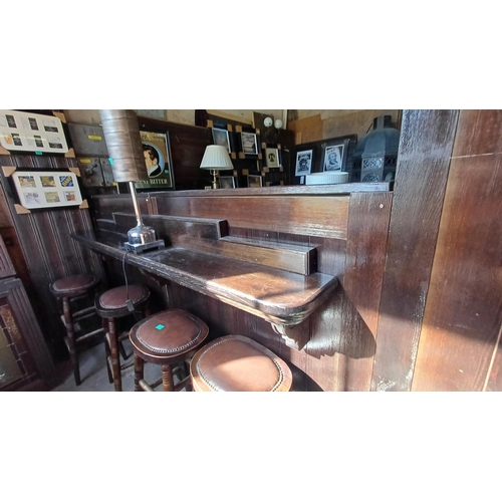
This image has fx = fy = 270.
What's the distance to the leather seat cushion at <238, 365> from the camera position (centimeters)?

Approx. 88.7 centimetres

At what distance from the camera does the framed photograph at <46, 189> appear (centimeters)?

Approx. 158.8 centimetres

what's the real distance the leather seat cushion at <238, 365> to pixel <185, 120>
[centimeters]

Approx. 189.3 centimetres

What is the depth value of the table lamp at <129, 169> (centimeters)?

Approx. 111.1 centimetres

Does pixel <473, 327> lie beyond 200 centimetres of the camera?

No

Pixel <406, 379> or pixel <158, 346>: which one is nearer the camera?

Pixel <406, 379>

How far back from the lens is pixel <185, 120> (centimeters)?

Approx. 208.6 centimetres

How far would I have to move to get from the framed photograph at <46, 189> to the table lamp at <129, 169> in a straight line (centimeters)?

Approx. 84.9 centimetres

